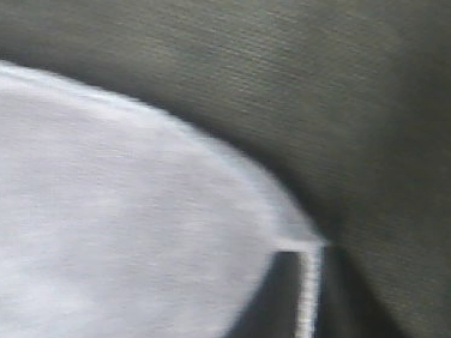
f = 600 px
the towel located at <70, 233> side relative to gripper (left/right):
Left
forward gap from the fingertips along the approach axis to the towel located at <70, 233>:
4.2 centimetres
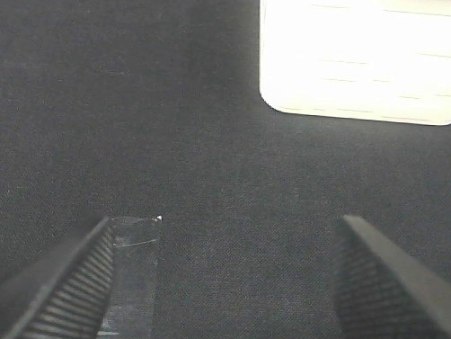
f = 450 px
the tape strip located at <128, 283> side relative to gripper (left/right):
Left
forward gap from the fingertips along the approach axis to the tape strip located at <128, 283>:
19.6 centimetres
